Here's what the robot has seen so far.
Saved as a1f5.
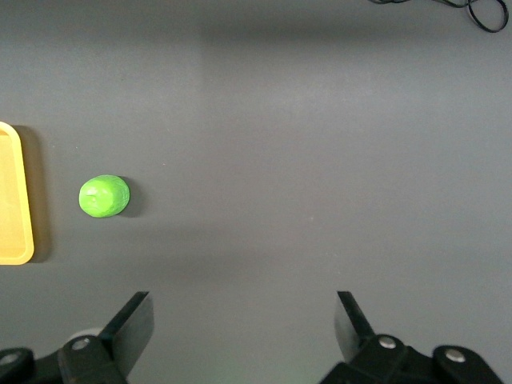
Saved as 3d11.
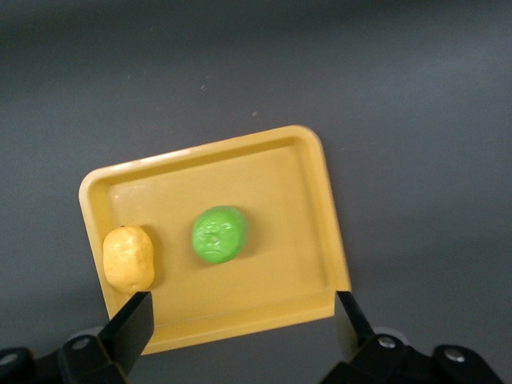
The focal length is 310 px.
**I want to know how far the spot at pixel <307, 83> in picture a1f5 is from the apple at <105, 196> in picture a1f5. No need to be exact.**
The actual distance between the spot at pixel <307, 83> in picture a1f5 and the apple at <105, 196> in picture a1f5 is close to 40cm.

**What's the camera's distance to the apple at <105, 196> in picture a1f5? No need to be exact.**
The z-distance from the camera to the apple at <105, 196> in picture a1f5 is 52cm.

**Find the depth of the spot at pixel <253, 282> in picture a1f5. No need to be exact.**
The distance between the lens and the spot at pixel <253, 282> in picture a1f5 is 61cm.

